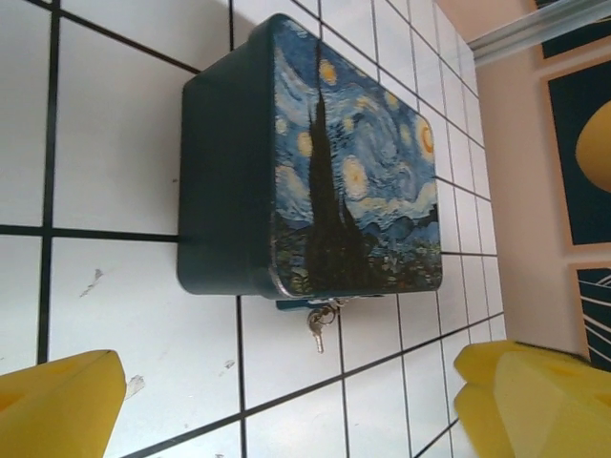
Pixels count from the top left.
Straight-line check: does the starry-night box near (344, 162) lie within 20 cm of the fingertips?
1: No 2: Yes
2: Yes
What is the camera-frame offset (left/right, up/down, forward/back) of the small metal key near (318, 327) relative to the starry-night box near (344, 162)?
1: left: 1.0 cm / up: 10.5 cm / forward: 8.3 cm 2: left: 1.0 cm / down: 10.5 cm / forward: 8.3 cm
2: left: 1.0 cm / down: 10.5 cm / forward: 8.3 cm
